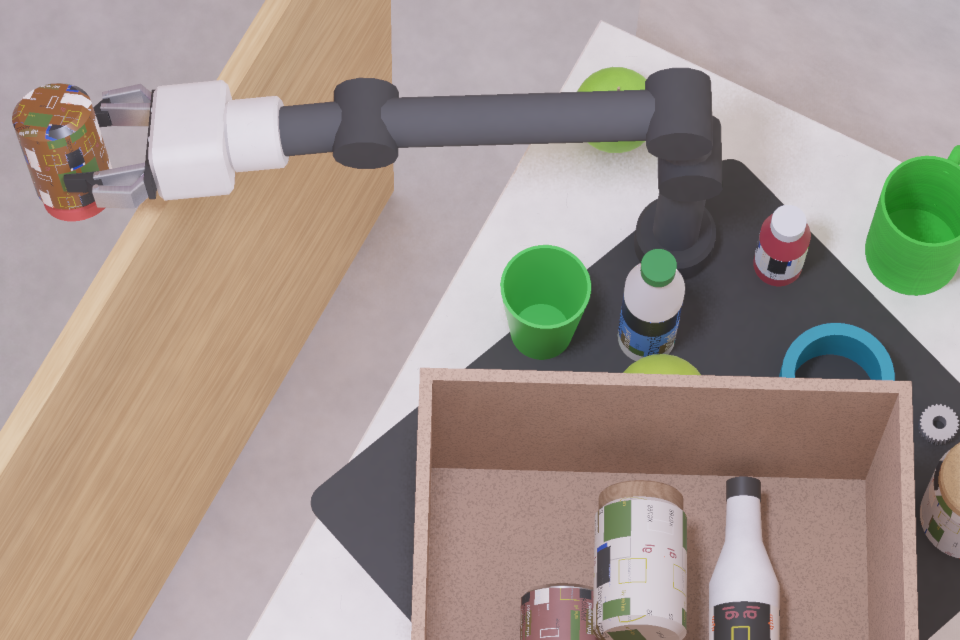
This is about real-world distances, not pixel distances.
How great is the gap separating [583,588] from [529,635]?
0.060 metres

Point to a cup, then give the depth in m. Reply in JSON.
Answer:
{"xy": [544, 299], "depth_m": 2.924}

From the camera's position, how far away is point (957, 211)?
2.929 metres

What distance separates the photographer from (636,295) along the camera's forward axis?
2805 mm

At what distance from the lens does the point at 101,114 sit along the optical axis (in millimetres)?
2791

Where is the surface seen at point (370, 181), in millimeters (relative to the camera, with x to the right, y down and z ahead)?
(-118, -149, 3551)

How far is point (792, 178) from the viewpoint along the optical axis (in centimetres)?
298.7

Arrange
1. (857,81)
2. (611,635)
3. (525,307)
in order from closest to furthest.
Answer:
(611,635) < (525,307) < (857,81)

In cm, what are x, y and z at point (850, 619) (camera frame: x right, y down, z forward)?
(31.8, 25.7, 283.0)

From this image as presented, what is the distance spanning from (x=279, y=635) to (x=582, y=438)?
31.0cm

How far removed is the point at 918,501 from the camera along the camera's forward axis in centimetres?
287.4

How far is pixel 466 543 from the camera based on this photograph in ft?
9.348

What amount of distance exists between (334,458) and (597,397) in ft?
2.976

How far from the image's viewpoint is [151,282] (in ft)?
9.531

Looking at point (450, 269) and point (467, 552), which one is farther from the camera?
point (450, 269)

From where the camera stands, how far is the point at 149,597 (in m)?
3.476

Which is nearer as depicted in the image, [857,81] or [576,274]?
[576,274]

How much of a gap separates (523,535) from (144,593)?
71.5 cm

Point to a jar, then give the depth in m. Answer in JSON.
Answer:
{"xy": [60, 146], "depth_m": 2.725}
